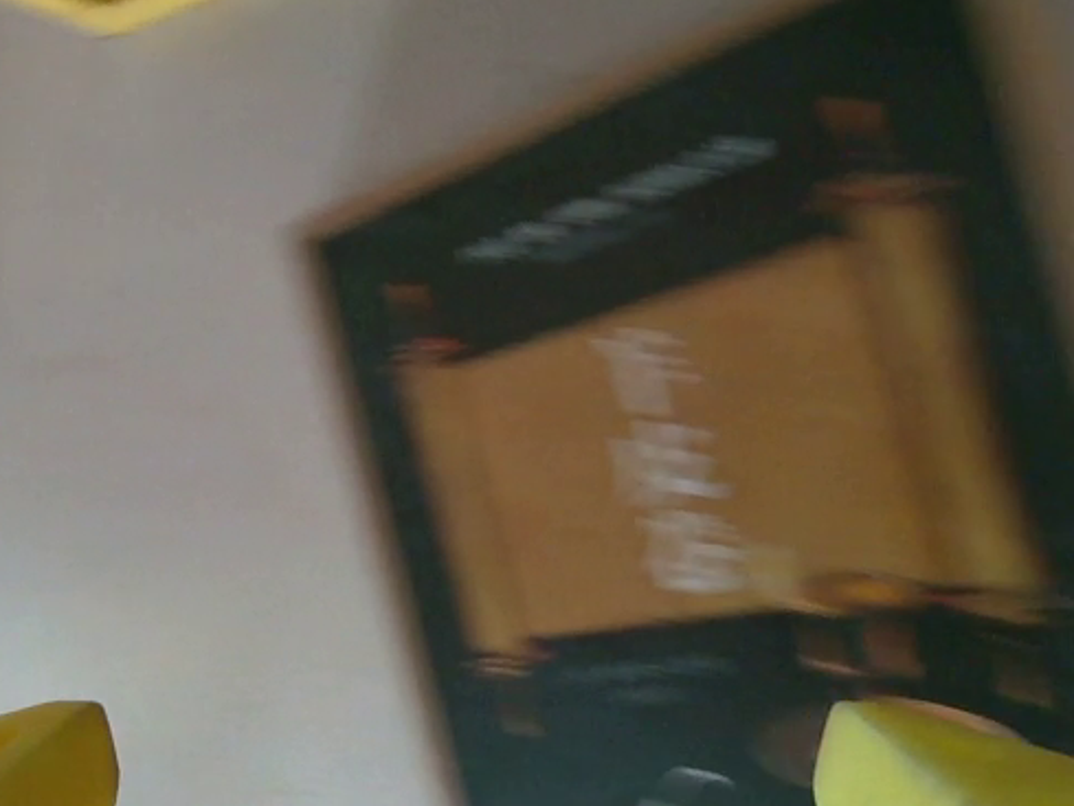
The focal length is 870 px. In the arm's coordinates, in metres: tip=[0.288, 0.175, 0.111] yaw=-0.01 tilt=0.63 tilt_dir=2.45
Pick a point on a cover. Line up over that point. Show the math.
Cover: pixel (723, 484)
Where the gripper would land: (668, 590)
Error right in the image ≈ 0.009 m
Error up in the image ≈ 0.020 m
Image right, in the arm's axes = (cos(yaw), sin(yaw)) = (cos(-0.01), sin(-0.01)) = (1.000, -0.010)
Image up, in the arm's axes = (-sin(yaw), cos(yaw)) = (0.010, 1.000)
Move = error right × image right + error up × image up = 0.009 × (1.000, -0.010) + 0.020 × (0.010, 1.000) = (0.009, 0.020) m
New position = tip + move = (0.288, 0.175) + (0.009, 0.020) = (0.297, 0.195) m
Distance to move = √(0.009² + 0.020²) = 0.022 m
Lined up to begin with (within 0.02 m)? 0.022 ≥ 0.02, so no
